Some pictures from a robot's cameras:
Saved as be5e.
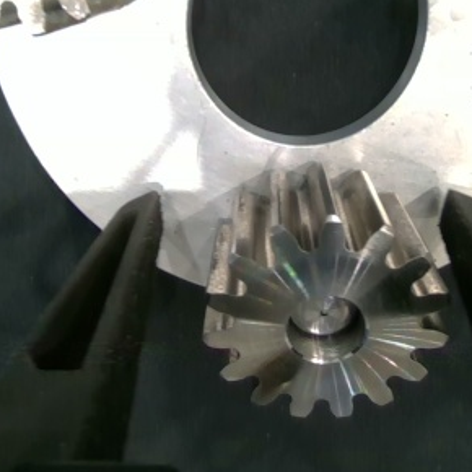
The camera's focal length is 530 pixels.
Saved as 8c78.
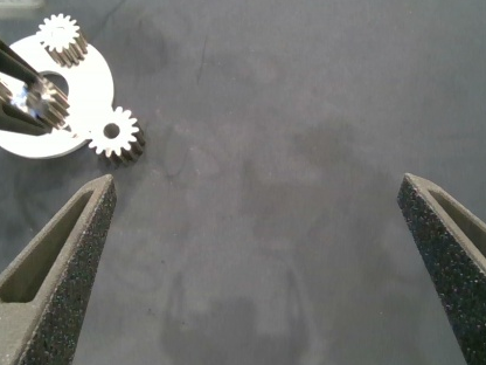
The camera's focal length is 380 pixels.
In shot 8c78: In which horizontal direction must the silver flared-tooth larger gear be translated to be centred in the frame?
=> right
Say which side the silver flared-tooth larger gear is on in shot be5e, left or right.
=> right
